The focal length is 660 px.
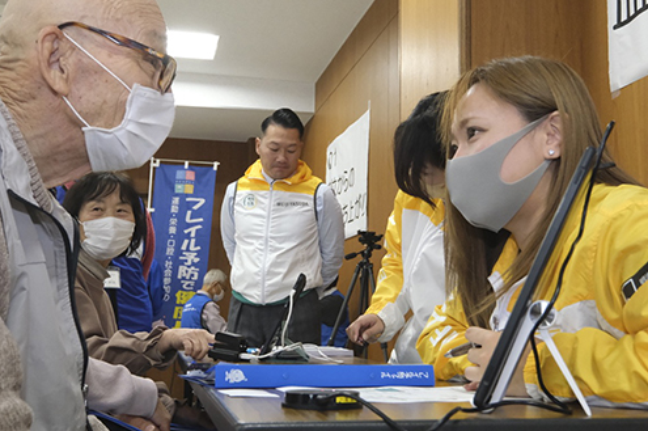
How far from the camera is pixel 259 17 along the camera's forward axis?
17.4 feet

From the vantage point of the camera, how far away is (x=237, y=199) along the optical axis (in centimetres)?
426

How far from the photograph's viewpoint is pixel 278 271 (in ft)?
13.0

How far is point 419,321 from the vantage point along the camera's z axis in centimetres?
197

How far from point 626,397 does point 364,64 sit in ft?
14.8

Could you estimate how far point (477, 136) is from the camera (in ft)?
4.12

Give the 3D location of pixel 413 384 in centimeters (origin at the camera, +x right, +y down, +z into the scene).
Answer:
(14, 27, 104)

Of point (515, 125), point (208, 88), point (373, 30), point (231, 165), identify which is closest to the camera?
point (515, 125)

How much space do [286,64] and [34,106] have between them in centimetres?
543

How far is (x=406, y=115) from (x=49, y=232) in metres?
2.08

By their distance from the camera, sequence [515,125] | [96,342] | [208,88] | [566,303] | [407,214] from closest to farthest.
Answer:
[566,303]
[515,125]
[96,342]
[407,214]
[208,88]

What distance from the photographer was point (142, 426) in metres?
1.53

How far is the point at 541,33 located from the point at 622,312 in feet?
5.03

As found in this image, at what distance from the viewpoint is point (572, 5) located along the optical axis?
87.6 inches

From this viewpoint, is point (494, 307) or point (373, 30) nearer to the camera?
point (494, 307)

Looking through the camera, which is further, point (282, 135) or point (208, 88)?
point (208, 88)

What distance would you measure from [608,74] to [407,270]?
2.87ft

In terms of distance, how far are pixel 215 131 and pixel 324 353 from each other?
665 centimetres

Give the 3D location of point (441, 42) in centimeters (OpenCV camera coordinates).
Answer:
(45, -65, 246)

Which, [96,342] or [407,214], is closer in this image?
[96,342]

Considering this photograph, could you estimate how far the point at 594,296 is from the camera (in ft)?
3.25

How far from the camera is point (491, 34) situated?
2234mm

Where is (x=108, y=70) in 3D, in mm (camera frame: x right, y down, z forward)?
(-369, -249, 1137)
